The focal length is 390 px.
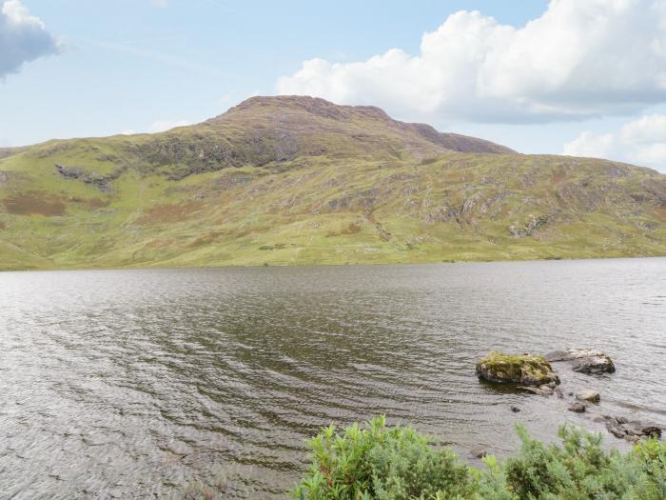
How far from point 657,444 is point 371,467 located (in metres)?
8.90

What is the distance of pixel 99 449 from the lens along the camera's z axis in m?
26.5

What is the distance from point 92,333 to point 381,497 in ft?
216

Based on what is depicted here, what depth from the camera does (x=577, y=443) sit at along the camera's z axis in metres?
13.6

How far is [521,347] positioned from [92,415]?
48.1 meters

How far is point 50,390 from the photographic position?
37906mm

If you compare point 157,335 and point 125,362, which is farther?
point 157,335

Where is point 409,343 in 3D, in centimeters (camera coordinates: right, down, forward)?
(1035, 1260, 5209)

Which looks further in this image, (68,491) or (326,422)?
(326,422)

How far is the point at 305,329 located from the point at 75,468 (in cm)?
3943

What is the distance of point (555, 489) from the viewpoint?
11641mm

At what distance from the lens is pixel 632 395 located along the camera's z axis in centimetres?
3400

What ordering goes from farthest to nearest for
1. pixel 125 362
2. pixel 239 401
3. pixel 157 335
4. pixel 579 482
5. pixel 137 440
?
pixel 157 335 > pixel 125 362 > pixel 239 401 > pixel 137 440 > pixel 579 482

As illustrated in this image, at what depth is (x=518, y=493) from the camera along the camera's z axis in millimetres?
12461

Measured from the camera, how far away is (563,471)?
11.0m

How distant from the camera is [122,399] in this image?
3519 cm

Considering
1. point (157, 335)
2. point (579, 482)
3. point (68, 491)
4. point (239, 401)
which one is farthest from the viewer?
point (157, 335)

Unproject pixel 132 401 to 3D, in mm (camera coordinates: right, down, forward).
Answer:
(-18021, 13612, 34688)

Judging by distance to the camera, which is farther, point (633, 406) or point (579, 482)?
point (633, 406)

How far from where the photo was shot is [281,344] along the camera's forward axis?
52812mm

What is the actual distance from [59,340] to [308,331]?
3772cm

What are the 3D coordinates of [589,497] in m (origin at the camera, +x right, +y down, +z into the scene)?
(6.89, 6.65, 10.36)

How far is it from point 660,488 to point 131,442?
2947 centimetres
